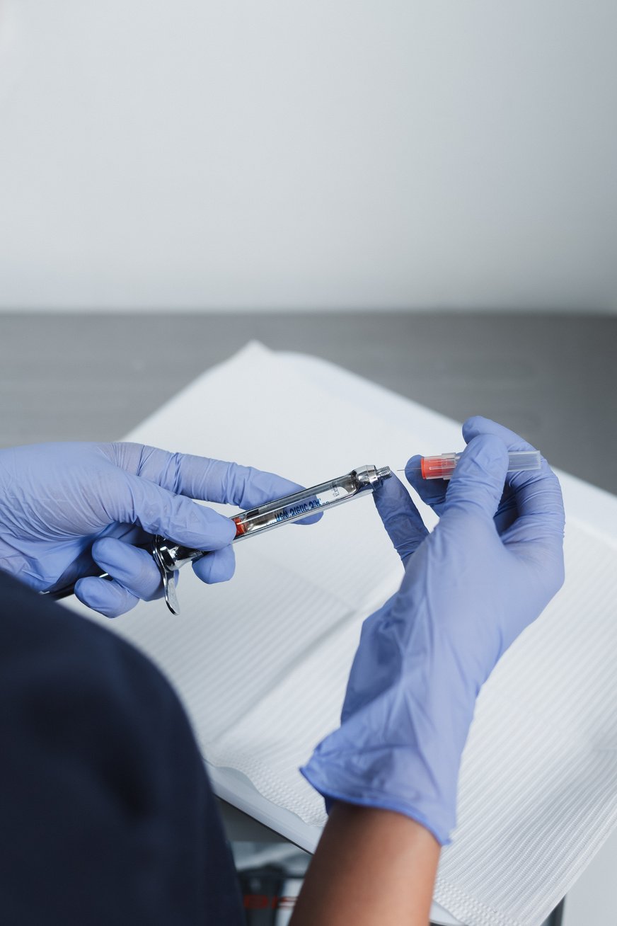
the blue nitrile glove at <442, 629> distance to camera: 21 inches
more distant: the metal dental syringe or the point at <157, 762>: The metal dental syringe
the point at <178, 528> depth: 25 inches
3D dist the blue nitrile glove at <442, 629> to the metal dental syringe at <259, 524>: 5 inches
